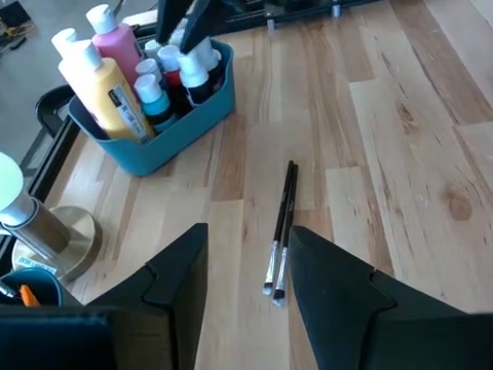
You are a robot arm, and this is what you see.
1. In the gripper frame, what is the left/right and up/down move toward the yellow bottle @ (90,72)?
Left 14.0 centimeters, up 5.1 centimeters
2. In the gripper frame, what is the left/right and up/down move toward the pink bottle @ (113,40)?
Left 13.1 centimeters, up 8.4 centimeters
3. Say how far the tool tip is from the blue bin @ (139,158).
30.4 centimeters
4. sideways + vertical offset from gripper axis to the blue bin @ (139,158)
Left 10.5 centimeters, down 4.6 centimeters
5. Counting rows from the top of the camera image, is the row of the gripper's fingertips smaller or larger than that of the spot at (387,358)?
Smaller
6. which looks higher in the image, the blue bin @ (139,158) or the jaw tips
The blue bin @ (139,158)
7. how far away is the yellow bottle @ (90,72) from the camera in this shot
33.1 centimeters
